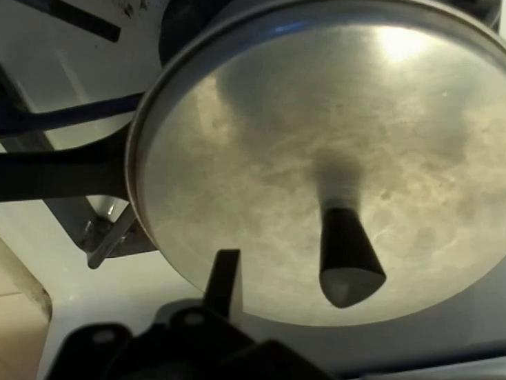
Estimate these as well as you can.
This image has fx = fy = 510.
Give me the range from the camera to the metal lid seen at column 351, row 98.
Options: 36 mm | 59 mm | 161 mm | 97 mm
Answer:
161 mm
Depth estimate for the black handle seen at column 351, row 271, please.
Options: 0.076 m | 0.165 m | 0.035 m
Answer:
0.165 m
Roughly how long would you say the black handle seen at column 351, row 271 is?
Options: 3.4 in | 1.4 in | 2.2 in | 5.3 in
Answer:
1.4 in
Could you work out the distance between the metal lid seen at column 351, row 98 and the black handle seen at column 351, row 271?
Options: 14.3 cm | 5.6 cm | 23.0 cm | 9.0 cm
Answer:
5.6 cm
